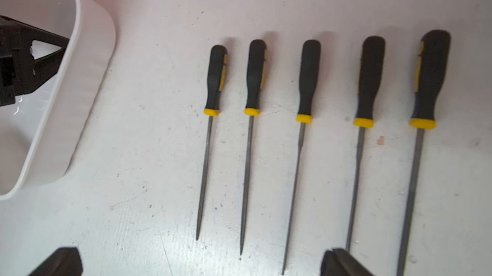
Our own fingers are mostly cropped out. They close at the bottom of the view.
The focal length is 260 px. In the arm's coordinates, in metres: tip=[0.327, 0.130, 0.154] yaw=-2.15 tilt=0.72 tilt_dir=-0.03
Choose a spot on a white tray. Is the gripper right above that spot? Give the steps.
White tray: at (19, 139)
Spot straight below the gripper: (280, 200)
Offset right in the image ≈ -0.372 m
Offset up in the image ≈ 0.054 m
Image right, in the arm's axes = (cos(yaw), sin(yaw)) = (cos(-2.15), sin(-2.15)) = (-0.547, -0.837)
Image up, in the arm's axes = (-sin(yaw), cos(yaw)) = (0.837, -0.547)
Move = offset right × image right + offset up × image up = -0.372 × (-0.547, -0.837) + 0.054 × (0.837, -0.547) = (0.249, 0.282) m
New position = tip + move = (0.327, 0.130) + (0.249, 0.282) = (0.576, 0.412) m
Length of the move = √(0.249² + 0.282²) = 0.376 m
Lined up (within 0.02 m)? 0.376 ≥ 0.02, so no
